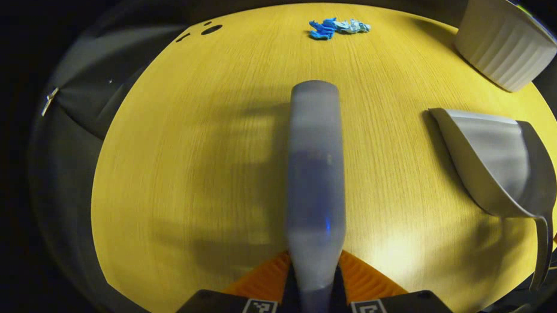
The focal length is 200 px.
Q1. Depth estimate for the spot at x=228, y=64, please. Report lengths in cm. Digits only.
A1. 25.4

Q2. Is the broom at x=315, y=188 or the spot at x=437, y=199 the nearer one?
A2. broom at x=315, y=188

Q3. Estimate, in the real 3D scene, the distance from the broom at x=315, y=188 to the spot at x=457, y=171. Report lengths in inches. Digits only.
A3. 6.4

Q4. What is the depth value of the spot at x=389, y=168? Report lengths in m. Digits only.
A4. 0.155

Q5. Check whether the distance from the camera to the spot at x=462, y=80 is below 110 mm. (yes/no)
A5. No

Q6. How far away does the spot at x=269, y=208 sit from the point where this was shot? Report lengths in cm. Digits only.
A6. 16.1

